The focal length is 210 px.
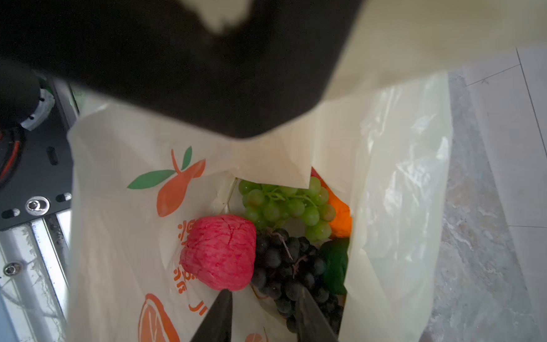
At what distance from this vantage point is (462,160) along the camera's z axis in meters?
0.47

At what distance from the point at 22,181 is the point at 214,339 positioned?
0.22m

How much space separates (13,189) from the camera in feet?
0.53

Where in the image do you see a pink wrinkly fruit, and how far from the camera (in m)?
(220,251), 0.174 m

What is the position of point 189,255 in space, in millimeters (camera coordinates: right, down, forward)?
(-73, 68, 176)

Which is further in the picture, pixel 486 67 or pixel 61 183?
pixel 486 67

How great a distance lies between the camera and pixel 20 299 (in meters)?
0.16

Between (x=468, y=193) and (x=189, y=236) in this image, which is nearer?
(x=189, y=236)

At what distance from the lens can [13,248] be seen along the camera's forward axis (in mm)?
161

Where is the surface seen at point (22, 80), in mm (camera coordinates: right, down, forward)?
(-195, -66, 153)

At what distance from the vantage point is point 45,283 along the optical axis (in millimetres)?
167

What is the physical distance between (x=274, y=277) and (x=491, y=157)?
23.88 inches

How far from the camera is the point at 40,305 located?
16.4cm

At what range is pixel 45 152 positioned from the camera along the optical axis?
0.17 m

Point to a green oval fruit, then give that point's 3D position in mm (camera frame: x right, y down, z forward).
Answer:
[335,264], at (65, 94, 227)

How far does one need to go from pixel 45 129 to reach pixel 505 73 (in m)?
0.76

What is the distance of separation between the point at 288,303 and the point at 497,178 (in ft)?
2.01

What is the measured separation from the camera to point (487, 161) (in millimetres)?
508
